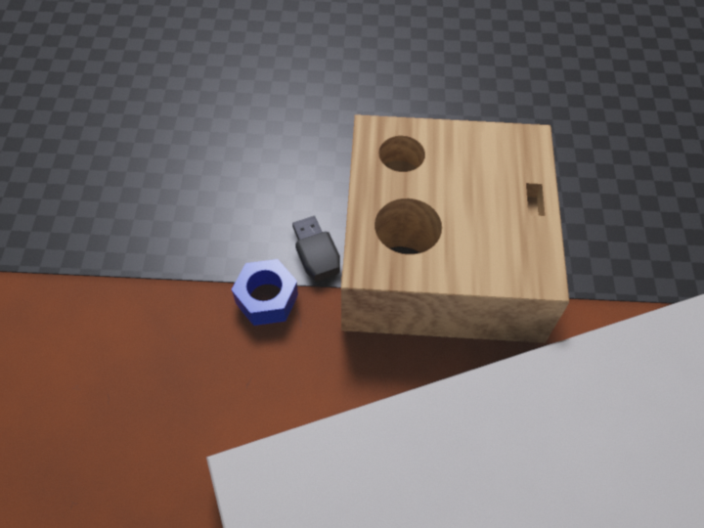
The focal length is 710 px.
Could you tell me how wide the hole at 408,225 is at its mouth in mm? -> roughly 29 mm
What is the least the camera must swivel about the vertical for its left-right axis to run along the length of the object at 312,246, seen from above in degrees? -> roughly 68 degrees
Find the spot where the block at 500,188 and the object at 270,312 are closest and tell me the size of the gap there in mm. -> roughly 21 mm
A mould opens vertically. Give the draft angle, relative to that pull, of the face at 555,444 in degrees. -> roughly 90 degrees
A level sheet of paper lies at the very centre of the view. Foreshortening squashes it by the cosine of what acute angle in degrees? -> roughly 31 degrees
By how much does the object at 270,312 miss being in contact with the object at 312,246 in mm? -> roughly 9 mm
